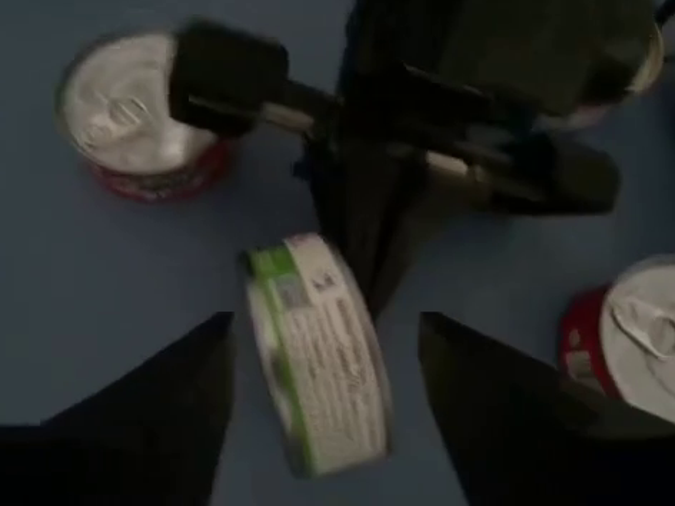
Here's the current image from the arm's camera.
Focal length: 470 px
tcp to the red-sided tin seen at 158,157 along the approach axis, how far Answer: 4.7 inches
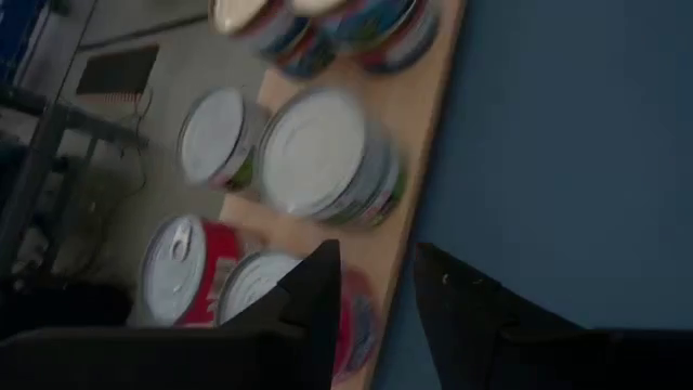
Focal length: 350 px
tcp to the red-sided tin seen at 193,255 along the approach axis, how far Answer: 4.8 inches
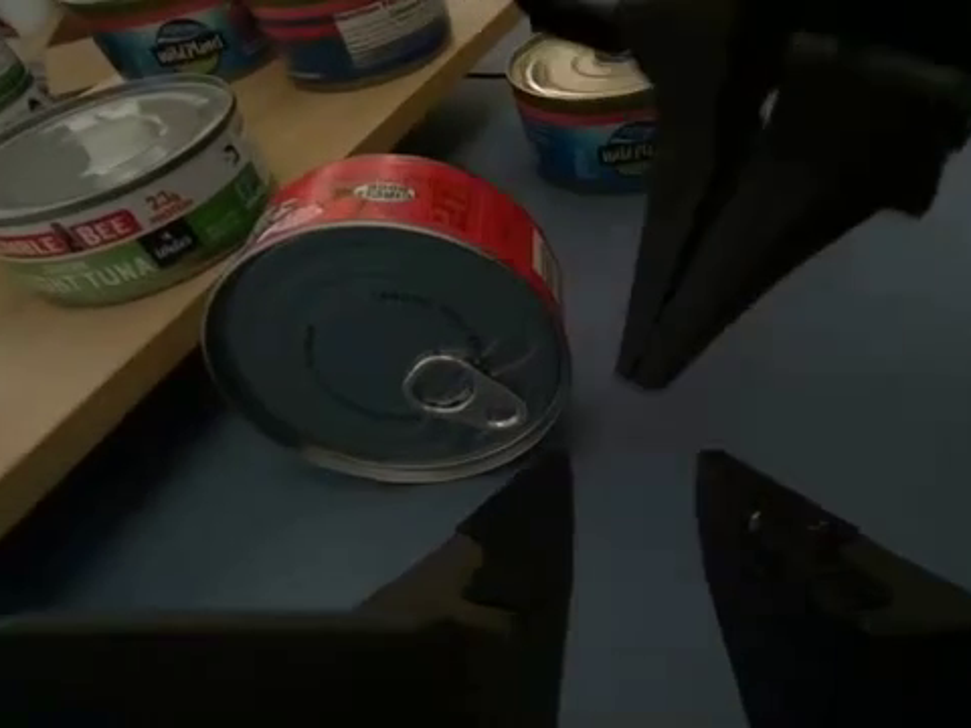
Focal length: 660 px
tcp to the blue-sided tin seen at 350,41 along the approach axis, how far Answer: 7.8 inches
